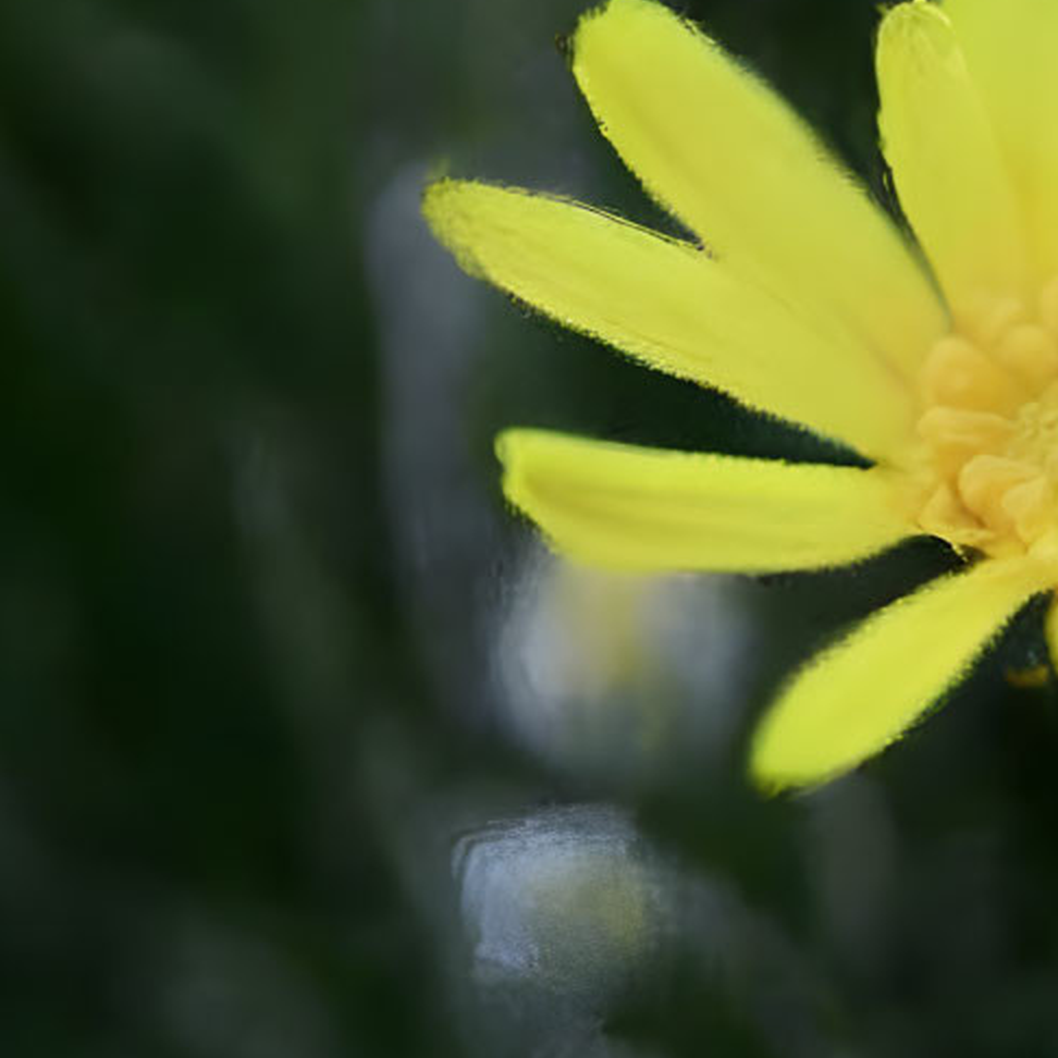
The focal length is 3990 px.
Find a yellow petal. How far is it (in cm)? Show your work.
Position in the image: (669, 312)
Endpoints: (432, 194), (911, 423)
Apparent size = √((911 − 432)² + (423 − 194)²) = 531 px
True size ≈ 1.3 cm
Distance = focal length × true size ÷ apparent size = 3990 × 1.3 ÷ 531 = 9.8 cm
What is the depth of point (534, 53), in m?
0.135
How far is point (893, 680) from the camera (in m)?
0.091
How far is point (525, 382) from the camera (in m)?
0.136
